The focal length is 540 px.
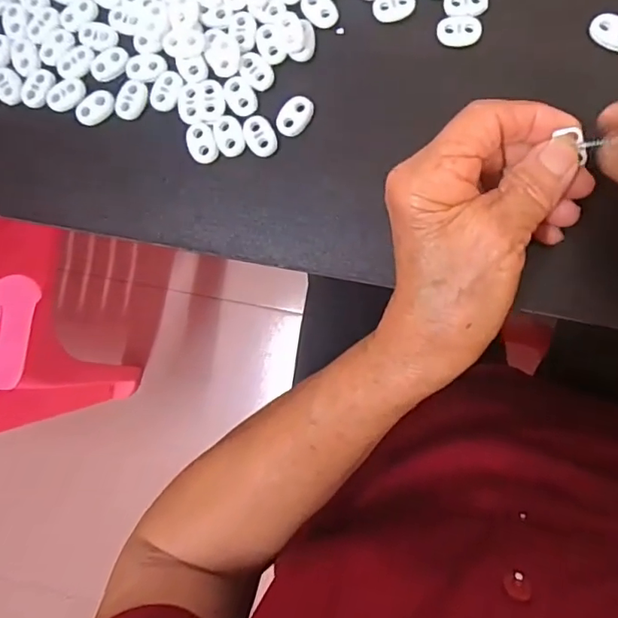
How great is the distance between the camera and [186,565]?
29.5 centimetres

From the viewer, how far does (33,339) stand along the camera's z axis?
841 millimetres

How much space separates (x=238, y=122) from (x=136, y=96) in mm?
60

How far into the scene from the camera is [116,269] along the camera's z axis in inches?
44.97

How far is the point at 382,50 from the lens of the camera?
0.873ft

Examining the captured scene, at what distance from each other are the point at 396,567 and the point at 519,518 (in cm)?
7.0

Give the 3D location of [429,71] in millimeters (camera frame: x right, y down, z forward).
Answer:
(63, -124, 261)

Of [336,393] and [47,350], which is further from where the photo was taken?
[47,350]

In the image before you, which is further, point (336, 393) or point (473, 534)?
point (473, 534)

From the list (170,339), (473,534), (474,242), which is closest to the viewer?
(474,242)

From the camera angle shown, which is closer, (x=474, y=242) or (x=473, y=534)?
(x=474, y=242)

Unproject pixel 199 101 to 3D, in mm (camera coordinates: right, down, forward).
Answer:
(-59, -114, 285)

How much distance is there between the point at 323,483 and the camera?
279mm

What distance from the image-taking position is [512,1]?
9.86 inches

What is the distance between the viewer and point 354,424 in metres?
0.249

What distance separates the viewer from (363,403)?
242 mm

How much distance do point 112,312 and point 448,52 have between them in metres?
1.029

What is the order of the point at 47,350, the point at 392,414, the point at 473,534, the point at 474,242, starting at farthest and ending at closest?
the point at 47,350 → the point at 473,534 → the point at 392,414 → the point at 474,242

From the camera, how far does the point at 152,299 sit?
3.911ft

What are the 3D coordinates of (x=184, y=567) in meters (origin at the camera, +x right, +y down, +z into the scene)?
(-0.059, 0.123, 0.294)

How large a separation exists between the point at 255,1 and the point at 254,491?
25.2 centimetres

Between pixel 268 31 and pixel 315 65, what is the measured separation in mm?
31

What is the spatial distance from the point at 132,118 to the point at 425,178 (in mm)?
181
